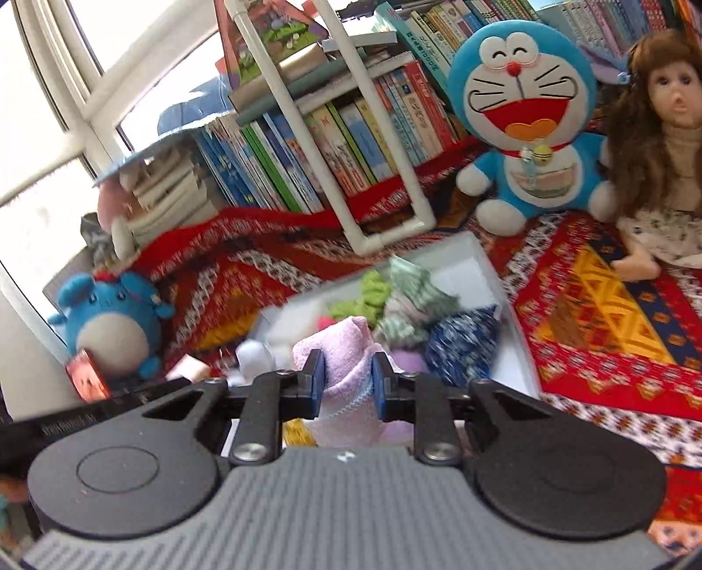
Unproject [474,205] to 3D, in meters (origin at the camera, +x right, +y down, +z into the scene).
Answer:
(0.186, -0.109, 0.446)

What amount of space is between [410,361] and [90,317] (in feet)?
1.781

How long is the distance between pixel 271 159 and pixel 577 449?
50.2 centimetres

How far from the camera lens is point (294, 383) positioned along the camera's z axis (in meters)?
0.104

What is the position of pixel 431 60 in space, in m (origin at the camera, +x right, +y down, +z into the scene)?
(0.117, -0.310, 0.374)

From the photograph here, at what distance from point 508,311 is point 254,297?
38.9cm

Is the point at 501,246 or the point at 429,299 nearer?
the point at 429,299

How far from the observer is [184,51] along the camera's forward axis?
51.1 centimetres

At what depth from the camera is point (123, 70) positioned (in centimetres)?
52.2

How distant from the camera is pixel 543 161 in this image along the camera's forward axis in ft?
0.944

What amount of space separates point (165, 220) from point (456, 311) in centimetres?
46.3

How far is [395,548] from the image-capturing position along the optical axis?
0.112 ft

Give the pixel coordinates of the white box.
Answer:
[478, 263]

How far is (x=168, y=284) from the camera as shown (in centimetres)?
55.0

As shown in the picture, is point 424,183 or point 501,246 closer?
point 501,246

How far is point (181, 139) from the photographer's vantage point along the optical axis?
1.396 ft

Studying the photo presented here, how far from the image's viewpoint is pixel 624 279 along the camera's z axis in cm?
21.6

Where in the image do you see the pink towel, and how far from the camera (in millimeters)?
[347,373], 134 millimeters
